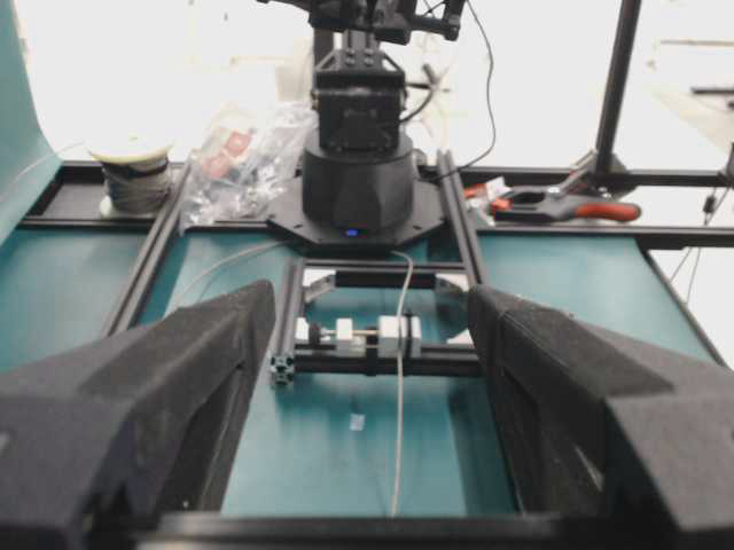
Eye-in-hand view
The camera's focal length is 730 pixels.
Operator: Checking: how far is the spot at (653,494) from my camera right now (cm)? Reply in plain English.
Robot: The camera sees the spot at (653,494) at a depth of 9 cm.
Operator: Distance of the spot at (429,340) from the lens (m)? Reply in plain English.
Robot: The camera sees the spot at (429,340) at a depth of 0.64 m.
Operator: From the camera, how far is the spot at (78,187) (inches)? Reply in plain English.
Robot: The spot at (78,187) appears at a camera distance of 36 in.
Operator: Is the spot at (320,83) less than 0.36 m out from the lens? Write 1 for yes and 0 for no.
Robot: 0
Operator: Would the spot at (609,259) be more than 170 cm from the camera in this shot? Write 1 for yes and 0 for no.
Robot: 0
